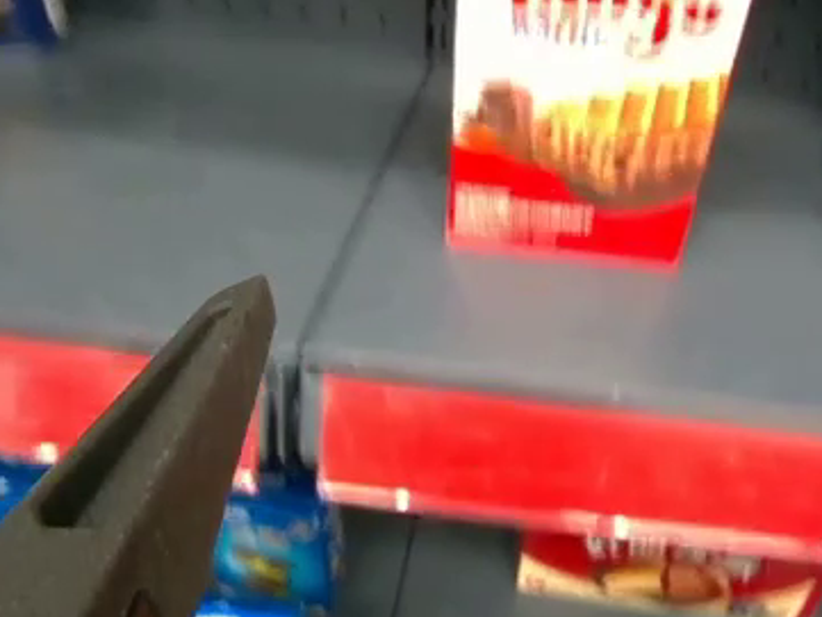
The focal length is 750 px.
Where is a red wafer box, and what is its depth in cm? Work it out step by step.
Position in the image: (609, 87)
Opposite edges: (454, 83), (728, 93)
Apparent size = sqrt((728 - 454)^2 + (93 - 83)^2) = 274 px
Actual size: about 10.8 cm
Depth = focal length * actual size / apparent size = 750 * 10.8 / 274 = 29.6 cm
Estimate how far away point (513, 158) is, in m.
0.305
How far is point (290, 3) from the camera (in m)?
0.479
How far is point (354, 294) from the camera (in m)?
0.292
